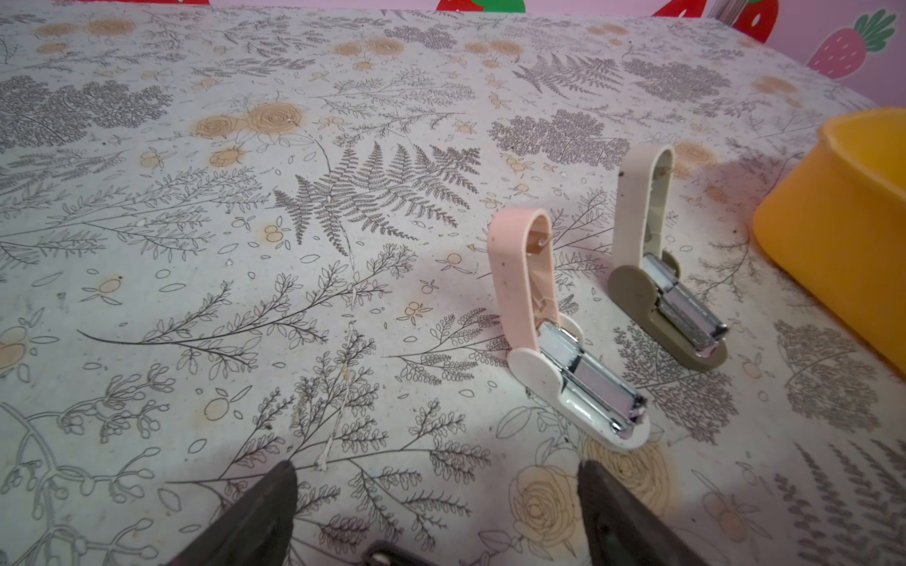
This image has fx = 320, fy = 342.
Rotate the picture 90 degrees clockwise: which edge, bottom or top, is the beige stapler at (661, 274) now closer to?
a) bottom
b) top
a
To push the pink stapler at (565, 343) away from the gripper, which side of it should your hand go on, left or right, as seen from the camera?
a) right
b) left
b
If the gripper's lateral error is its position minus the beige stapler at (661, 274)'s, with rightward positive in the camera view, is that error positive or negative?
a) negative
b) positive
a
